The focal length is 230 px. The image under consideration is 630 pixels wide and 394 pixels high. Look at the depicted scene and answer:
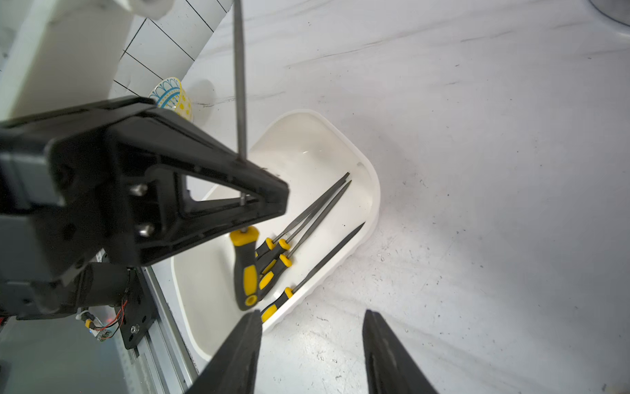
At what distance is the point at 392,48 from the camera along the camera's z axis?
1.042 feet

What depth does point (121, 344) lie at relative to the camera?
37.2cm

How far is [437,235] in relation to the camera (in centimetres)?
22.9

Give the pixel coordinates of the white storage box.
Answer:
[367,173]

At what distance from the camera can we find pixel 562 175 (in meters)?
0.203

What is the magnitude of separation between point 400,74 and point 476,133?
0.118 m

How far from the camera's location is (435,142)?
0.257 meters

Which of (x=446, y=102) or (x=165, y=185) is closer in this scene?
(x=165, y=185)

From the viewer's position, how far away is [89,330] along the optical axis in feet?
1.367

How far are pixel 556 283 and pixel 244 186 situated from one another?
24.7 cm

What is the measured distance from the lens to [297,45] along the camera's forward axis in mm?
407

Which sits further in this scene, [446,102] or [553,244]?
[446,102]

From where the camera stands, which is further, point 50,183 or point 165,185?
point 165,185

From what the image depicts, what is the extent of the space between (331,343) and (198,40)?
0.665 m

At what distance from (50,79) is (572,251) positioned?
33.1 cm

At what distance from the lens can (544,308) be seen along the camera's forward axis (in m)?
0.184

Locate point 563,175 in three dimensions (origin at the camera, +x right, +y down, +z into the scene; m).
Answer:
(0.216, -0.017, 0.203)

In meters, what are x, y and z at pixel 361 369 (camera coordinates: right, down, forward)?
(0.044, 0.155, 0.224)
